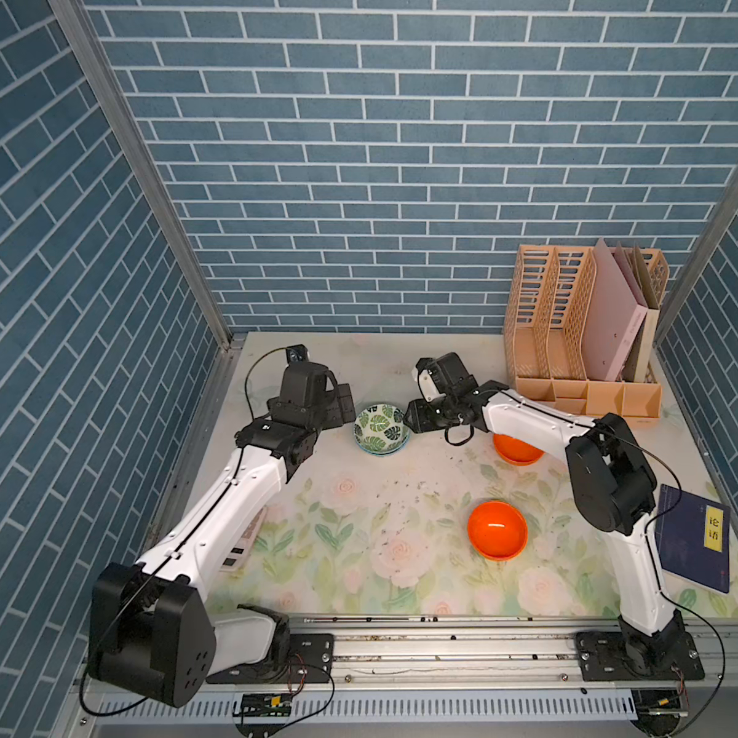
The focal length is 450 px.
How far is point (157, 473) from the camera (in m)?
0.964
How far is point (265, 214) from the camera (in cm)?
99.5
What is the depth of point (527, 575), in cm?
84.7
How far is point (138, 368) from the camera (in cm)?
89.2
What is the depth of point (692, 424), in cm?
111.6
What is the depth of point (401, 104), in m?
0.824
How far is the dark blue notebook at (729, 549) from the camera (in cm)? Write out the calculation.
Endpoints: (729, 507), (729, 591)
Actual span ≈ 16.8 cm
Span in pixels = 591 - 507 = 84 px
Depth = focal length × actual span / span in pixels = 450 × 16.8 / 84 = 90.0 cm
